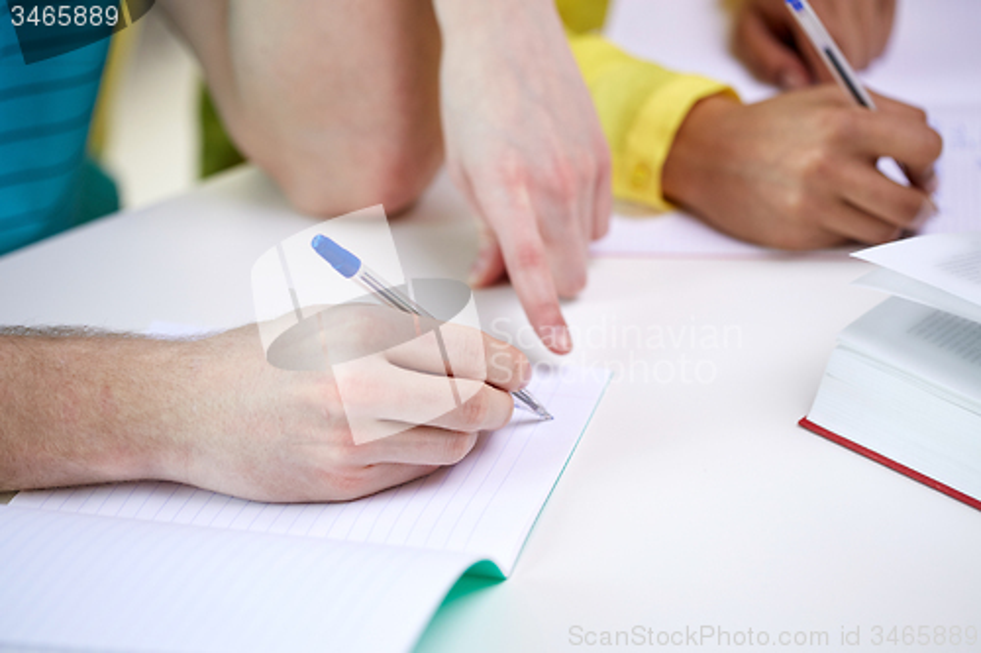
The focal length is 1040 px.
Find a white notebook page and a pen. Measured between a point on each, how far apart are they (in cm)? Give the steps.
White notebook page: at (407, 510), depth ≈ 35.9 cm
Pen: at (397, 301), depth ≈ 37.6 cm
Offset across the image ≈ 7.3 cm
Depth offset = 37.6 - 35.9 = 1.7 cm
Total distance = √(offset across the image² + depth offset²) = √(7.3² + 1.7²) = 7.5 cm
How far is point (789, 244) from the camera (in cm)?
51.3
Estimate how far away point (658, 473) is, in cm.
37.2
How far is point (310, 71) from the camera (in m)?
0.558
